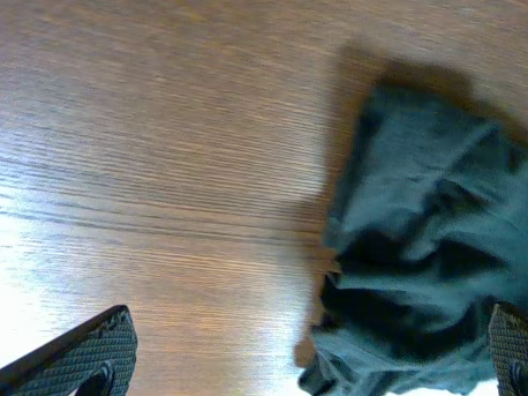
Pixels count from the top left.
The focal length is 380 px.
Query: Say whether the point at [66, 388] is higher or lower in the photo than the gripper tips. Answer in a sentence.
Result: The point at [66, 388] is lower in the photo.
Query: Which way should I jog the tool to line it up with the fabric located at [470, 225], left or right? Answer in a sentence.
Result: Measured against the claw, the fabric located at [470, 225] lies right.
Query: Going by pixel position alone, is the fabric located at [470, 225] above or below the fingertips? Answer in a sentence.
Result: In the 2D image, the fabric located at [470, 225] is above the fingertips.
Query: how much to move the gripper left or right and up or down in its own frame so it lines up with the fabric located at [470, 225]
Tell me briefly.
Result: You'd move 0.087 metres to the right and 0.036 metres down.
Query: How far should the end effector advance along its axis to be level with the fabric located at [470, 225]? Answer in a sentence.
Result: The gripper's remaining advance to be level with the fabric located at [470, 225] is 0.107 metres.
